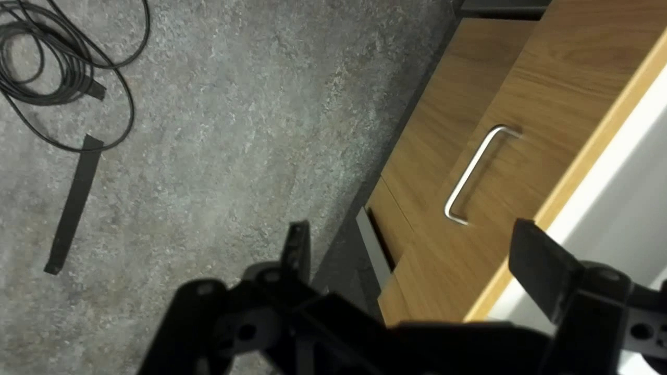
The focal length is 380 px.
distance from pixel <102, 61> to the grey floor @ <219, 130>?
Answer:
33.7 cm
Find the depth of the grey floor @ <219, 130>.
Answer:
The camera is 111.5 cm from the grey floor @ <219, 130>.
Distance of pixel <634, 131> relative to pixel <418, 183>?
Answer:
That's roughly 46.7 cm.
